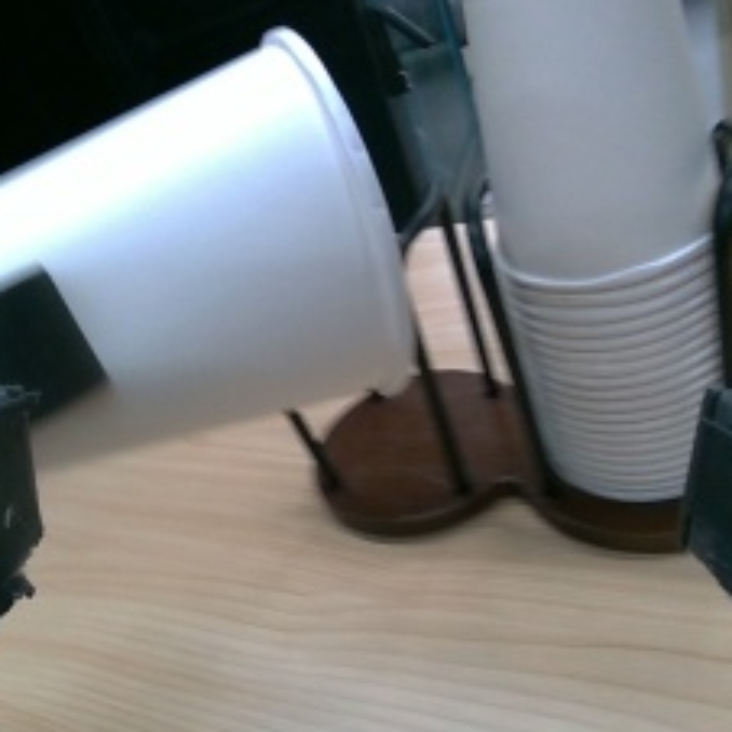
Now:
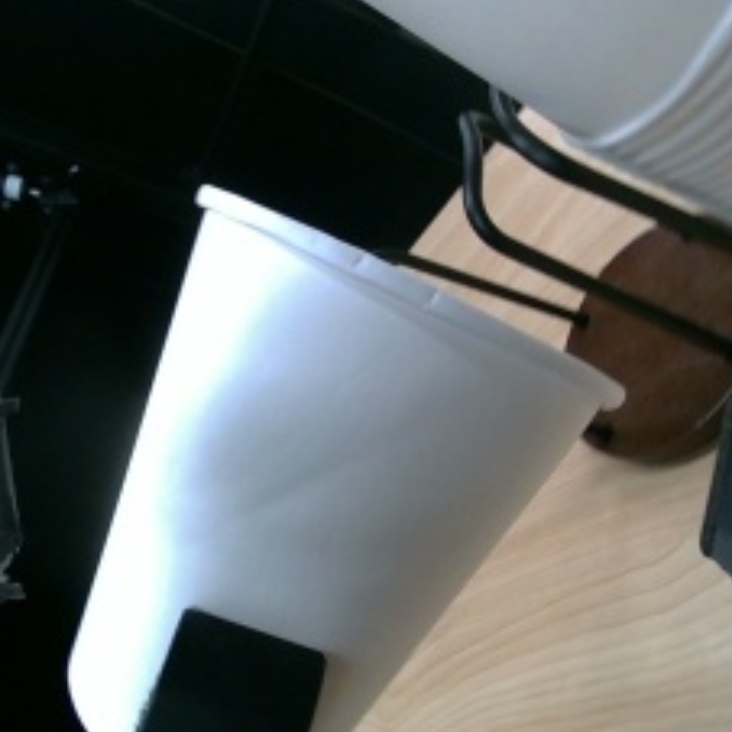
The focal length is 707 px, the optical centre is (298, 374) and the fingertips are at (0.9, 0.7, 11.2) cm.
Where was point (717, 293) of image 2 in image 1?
[481, 443]
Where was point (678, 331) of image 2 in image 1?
[441, 450]
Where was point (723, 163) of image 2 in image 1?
[568, 353]
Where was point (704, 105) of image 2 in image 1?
[594, 305]
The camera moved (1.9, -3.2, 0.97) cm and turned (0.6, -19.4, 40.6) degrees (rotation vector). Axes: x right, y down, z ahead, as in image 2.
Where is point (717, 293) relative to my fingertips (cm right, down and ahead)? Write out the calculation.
In image 1: (481, 443)
Lens distortion: small
Corrected for the turn = (481, 443) rotated by (-0.6, 19.4, -40.6) degrees = (755, 212)
Parallax in y = 212 - 293 = -81 px
Pixels from centre = 212 - 374 = -162 px
Depth = (focal length * move down - pixels from centre * move ahead) / parallax = (707 * (-3.2) - (-162) * 0.97) / (-81) = (-2262.4 - (-157.14)) / (-81) = -2105.26 / (-81) = 26.0 cm
Right of the camera ≈ 15.6 cm
Down from the camera ≈ -3.0 cm
Offset = (right, down, depth) - fingertips = (15.6, -3.0, 26.0) - (0.9, 0.7, 11.2) = (14.7, -3.7, 14.8) cm
Between the fingers? no
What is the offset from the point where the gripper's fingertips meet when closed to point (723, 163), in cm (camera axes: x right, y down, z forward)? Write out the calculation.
In image 1: (568, 353)
Lens distortion: small
Corrected for the turn = (568, 353) rotated by (-0.6, 19.4, -40.6) degrees = (772, 59)
Parallax in y = 59 - 163 = -104 px
Pixels from centre = 59 - 374 = -315 px
Depth = (focal length * move down - pixels from centre * move ahead) / parallax = (707 * (-3.2) - (-315) * 0.97) / (-104) = (-2262.4 - (-305.55)) / (-104) = -1956.85 / (-104) = 18.8 cm
Right of the camera = (x - centre x) * depth / focal length = (723 - 298) * 18.8 / 707 = 11.3 cm
Down from the camera = (y - centre y) * depth / focal length = (163 - 374) * 18.8 / 707 = -5.6 cm
Offset = (right, down, depth) - fingertips = (11.3, -5.6, 18.8) - (0.9, 0.7, 11.2) = (10.4, -6.3, 7.6) cm
Between the fingers? no
